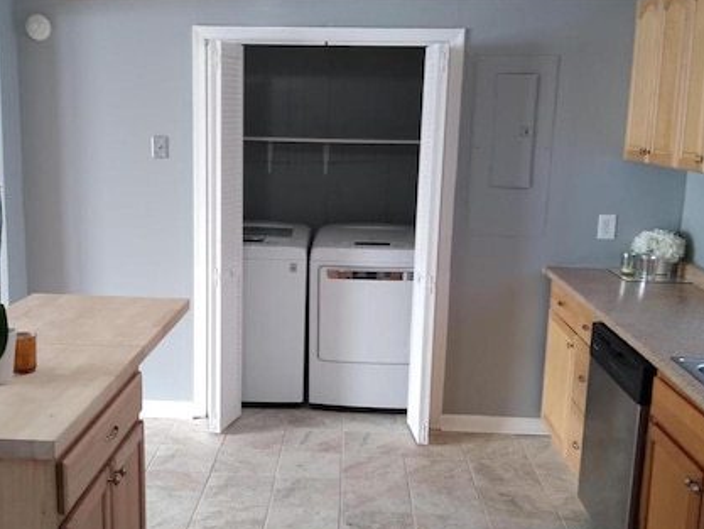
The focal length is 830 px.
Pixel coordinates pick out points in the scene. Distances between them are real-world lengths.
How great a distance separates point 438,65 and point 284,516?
201cm

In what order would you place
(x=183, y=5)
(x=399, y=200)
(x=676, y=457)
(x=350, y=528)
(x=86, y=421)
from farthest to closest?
(x=399, y=200) → (x=183, y=5) → (x=350, y=528) → (x=676, y=457) → (x=86, y=421)

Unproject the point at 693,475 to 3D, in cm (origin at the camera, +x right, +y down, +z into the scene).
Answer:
(89, 55, 224)

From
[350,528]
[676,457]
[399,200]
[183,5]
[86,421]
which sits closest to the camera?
[86,421]

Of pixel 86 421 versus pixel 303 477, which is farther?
pixel 303 477

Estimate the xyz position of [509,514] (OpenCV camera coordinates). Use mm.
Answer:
(613, 982, 3292)

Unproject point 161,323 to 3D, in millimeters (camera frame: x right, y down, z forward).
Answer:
(-557, 173, 2378)

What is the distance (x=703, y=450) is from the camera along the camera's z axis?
220 cm

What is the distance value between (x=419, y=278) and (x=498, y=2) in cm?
129

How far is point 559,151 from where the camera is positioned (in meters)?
3.91

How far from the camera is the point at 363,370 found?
170 inches

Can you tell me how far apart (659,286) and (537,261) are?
60 cm

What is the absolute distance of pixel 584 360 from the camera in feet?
10.8

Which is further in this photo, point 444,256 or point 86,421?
point 444,256

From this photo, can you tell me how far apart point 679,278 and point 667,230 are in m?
0.30

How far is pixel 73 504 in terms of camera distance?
1684mm

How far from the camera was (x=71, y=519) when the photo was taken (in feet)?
5.48

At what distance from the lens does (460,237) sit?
3.98 metres

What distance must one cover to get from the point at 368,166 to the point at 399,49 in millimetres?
683

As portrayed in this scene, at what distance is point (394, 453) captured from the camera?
384 cm

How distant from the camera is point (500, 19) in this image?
3.82 meters

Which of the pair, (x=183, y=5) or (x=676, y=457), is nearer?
(x=676, y=457)

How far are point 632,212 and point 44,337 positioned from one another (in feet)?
9.10
